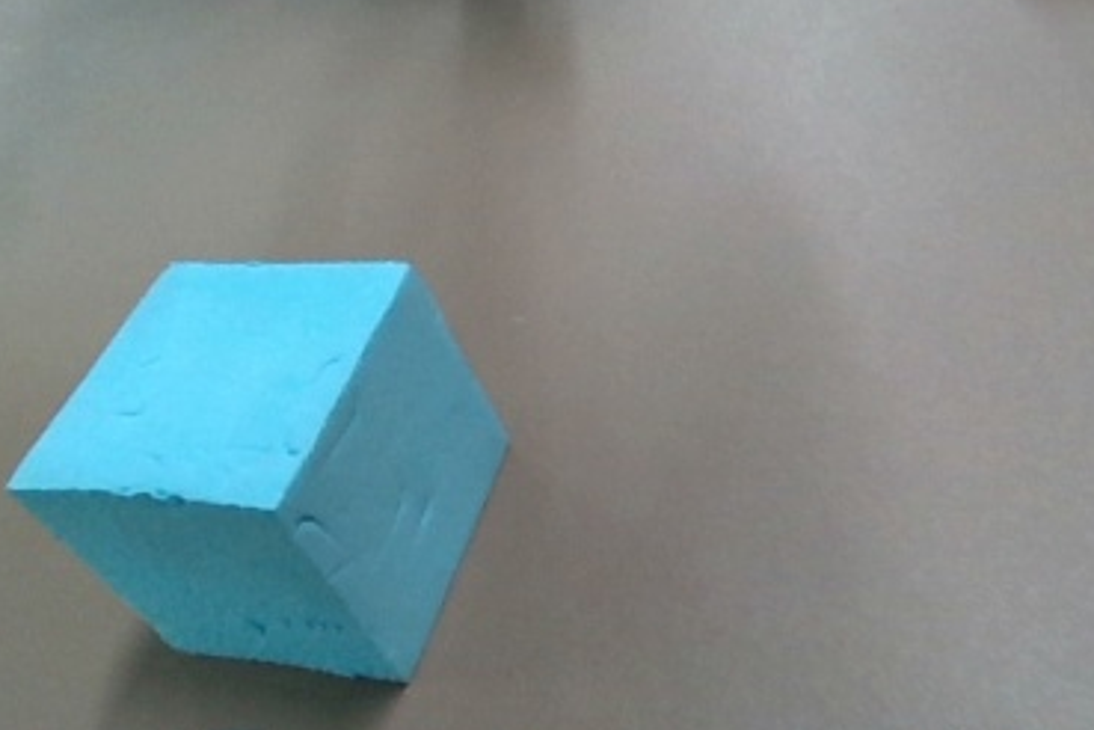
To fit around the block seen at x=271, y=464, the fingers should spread 81 mm.
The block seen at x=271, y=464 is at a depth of 193 mm.
